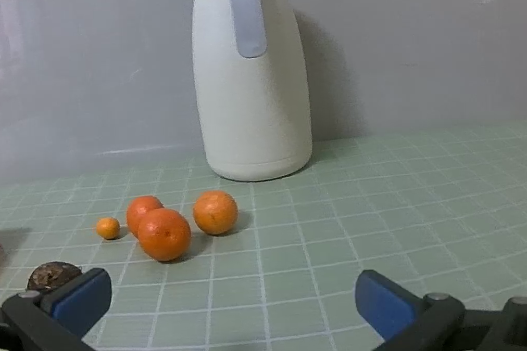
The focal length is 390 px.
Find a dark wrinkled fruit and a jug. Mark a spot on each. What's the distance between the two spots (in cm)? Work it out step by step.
Dark wrinkled fruit: at (51, 274), depth: about 25.6 cm
Jug: at (250, 21), depth: about 31.8 cm
Offset in the image plane: about 25.5 cm
Depth offset = 31.8 - 25.6 = 6.2 cm
Straight-line distance = sqrt(offset in the image plane^2 + depth offset^2) = sqrt(25.5^2 + 6.2^2) = 26.2 cm
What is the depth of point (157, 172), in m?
0.494
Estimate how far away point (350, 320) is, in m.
0.219
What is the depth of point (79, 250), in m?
0.336
